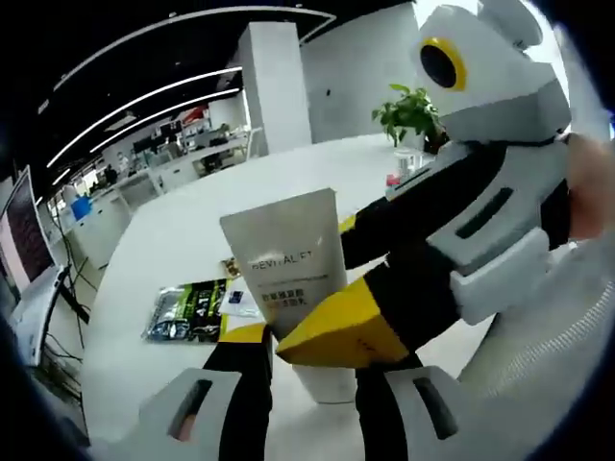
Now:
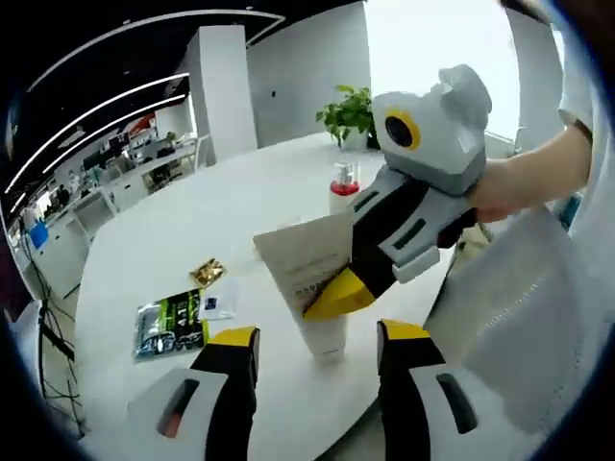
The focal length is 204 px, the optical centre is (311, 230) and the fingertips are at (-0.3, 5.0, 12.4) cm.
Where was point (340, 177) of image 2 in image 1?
[398, 170]
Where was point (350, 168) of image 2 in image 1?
[410, 160]
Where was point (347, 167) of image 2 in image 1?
[407, 159]
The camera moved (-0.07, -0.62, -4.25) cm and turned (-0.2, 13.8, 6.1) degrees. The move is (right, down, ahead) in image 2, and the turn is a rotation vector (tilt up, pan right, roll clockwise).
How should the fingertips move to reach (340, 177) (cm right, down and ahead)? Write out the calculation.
Match in image 1: (398, 170)
Lens distortion: too large to triangulate
Depth by eye ≈ 28.3 cm
Right of the camera ≈ 4.2 cm
Down from the camera ≈ -7.6 cm
From the fingertips = (right, down, depth) − fingertips = (4.2, -7.6, 28.3) − (-0.3, 5.0, 12.4) = (4.5, -12.6, 15.9) cm
If I closed now, would that point be between the fingertips? no
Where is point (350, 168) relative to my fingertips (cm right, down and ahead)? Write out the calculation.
Match in image 1: (410, 160)
Lens distortion: too large to triangulate
Depth by eye ≈ 27.8 cm
Right of the camera ≈ 5.6 cm
Down from the camera ≈ -8.8 cm
From the fingertips = (right, down, depth) − fingertips = (5.6, -8.8, 27.8) − (-0.3, 5.0, 12.4) = (5.9, -13.8, 15.4) cm
If I closed now, would that point be between the fingertips? no
